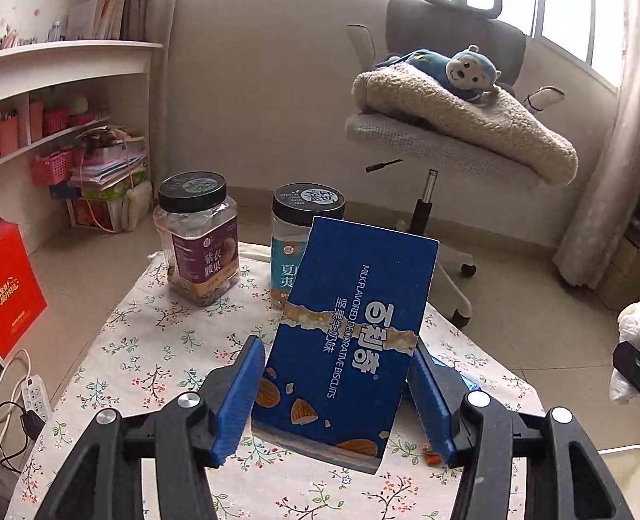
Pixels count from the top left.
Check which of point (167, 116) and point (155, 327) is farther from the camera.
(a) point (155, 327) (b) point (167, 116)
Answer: b
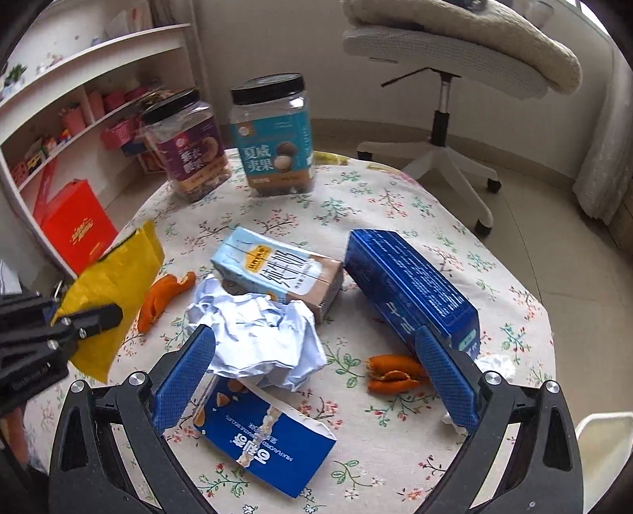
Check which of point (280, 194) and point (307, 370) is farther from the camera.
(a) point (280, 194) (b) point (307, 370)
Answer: a
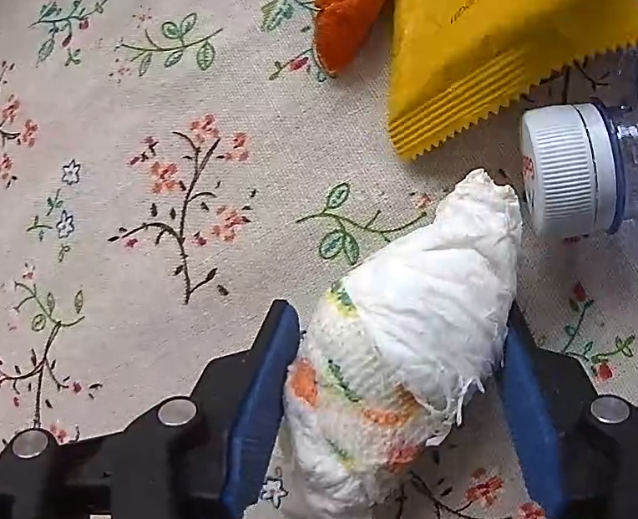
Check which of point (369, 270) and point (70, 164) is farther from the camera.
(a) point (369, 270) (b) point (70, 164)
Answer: b
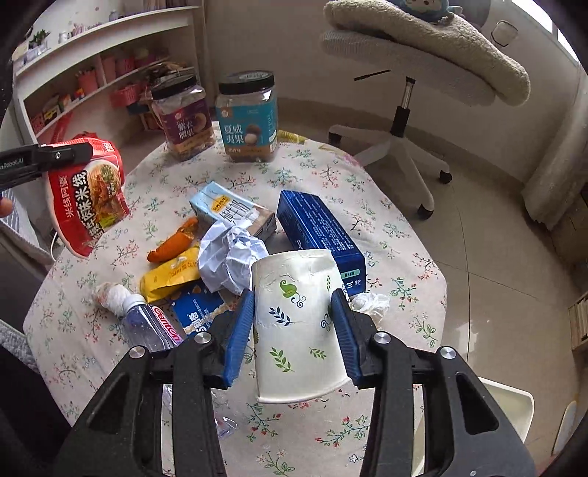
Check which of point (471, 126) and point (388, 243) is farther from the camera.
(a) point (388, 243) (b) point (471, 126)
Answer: b
